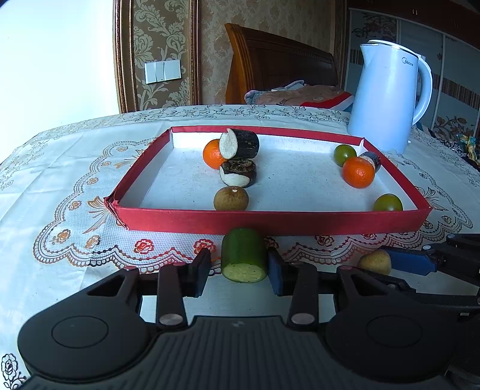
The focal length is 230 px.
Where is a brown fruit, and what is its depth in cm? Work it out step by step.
Location: (230, 198)
Opposite edges: (214, 198), (248, 198)
Size in the image = 248 − 214 = 34 px
True size ≈ 3.0 cm
Distance = focal length × true size / size in the image = 230 × 3.0 / 34 = 20.3 cm
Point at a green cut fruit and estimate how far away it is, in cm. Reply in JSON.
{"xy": [244, 249], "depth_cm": 13.9}
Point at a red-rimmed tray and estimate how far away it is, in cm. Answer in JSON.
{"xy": [167, 191], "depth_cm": 24.1}
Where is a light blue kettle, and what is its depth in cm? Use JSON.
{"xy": [384, 115], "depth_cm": 35.5}
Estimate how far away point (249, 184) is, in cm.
24.5
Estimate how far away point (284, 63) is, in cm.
135.2
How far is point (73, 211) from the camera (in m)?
0.208
